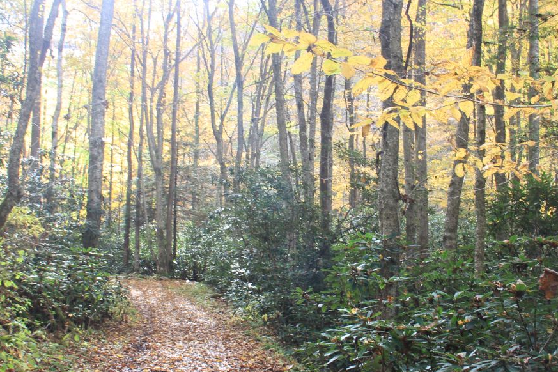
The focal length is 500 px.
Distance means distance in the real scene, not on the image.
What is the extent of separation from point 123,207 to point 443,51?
84.0 feet

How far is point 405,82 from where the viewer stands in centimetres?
239

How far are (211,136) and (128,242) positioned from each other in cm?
1244

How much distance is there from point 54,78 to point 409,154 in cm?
1840

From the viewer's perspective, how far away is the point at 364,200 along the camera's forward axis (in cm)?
1639

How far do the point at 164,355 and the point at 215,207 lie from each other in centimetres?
1750

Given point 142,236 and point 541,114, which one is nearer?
point 541,114

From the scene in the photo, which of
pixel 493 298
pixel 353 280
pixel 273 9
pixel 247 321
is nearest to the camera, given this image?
pixel 493 298

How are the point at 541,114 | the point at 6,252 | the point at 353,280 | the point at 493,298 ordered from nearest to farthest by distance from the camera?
the point at 493,298 → the point at 541,114 → the point at 353,280 → the point at 6,252

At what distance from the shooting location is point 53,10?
364 inches

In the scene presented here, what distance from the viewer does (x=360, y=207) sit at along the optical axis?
12.3 meters

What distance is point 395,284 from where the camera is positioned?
6063 mm

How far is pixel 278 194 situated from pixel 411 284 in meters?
4.67

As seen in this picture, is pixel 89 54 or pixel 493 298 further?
pixel 89 54

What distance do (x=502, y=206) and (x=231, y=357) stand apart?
578 cm

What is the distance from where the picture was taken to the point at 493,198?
10374 mm

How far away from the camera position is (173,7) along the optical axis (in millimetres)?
21299

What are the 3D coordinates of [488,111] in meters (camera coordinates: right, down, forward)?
(4.82, -1.69, 11.56)

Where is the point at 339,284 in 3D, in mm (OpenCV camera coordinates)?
(767, 1244, 6188)

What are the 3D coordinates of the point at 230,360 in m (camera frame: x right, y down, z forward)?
(-0.78, 2.81, 7.80)

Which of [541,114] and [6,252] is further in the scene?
[6,252]

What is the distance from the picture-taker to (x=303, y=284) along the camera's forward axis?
9.30 m

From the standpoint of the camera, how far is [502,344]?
379 centimetres
